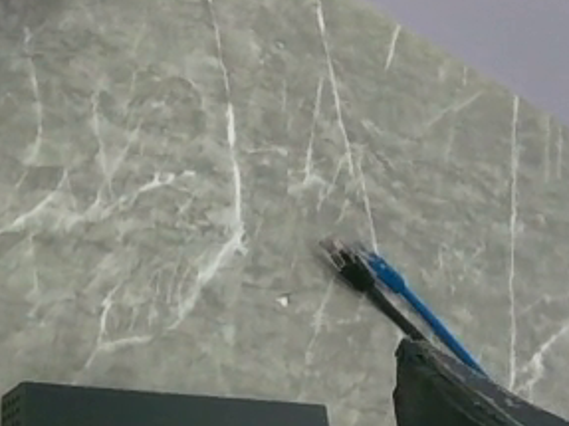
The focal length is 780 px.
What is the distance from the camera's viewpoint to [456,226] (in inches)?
22.87

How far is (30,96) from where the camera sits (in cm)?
38.8

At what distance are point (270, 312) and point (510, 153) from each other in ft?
1.112

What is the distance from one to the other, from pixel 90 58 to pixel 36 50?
3.2 cm

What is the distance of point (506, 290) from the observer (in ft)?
1.926

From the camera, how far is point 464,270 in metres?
0.564

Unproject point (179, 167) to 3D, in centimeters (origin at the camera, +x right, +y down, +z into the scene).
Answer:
(-5.9, -2.5, 43.2)

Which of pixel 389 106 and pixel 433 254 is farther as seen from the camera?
pixel 389 106

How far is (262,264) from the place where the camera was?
1.442ft

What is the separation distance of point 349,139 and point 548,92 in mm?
289

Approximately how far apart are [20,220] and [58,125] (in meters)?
0.062

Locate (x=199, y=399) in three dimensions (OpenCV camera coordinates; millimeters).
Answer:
(-38, 83, 342)

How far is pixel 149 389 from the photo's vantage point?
0.357 metres

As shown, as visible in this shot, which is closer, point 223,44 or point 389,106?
point 223,44

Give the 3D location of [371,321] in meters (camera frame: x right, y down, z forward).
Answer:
(0.052, 0.067, 0.477)

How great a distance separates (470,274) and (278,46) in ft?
0.689

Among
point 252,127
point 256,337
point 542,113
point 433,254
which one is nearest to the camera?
point 256,337

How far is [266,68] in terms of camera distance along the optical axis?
1.708 ft

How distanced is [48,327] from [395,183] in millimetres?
293

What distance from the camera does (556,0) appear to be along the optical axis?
2.132 ft

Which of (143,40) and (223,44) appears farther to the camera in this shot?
(223,44)

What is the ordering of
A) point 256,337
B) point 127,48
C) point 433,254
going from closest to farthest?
1. point 256,337
2. point 127,48
3. point 433,254

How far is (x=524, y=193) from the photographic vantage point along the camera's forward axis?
2.191 feet
